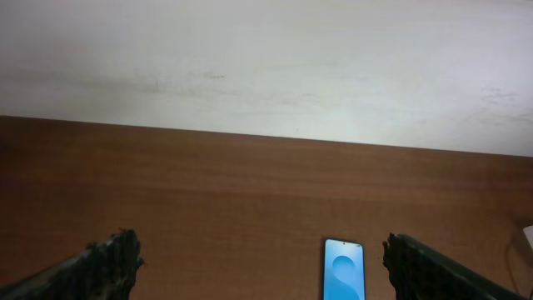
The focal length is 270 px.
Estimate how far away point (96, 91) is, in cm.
53.4
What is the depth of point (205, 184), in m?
0.57
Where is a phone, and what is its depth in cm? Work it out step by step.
Pixel: (343, 252)
Endpoints: (324, 269), (363, 269)
Apparent size = 363 - 324 = 39 px
True size: about 7.4 cm
Depth = focal length * true size / apparent size = 270 * 7.4 / 39 = 51.2 cm
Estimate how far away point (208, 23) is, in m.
0.41
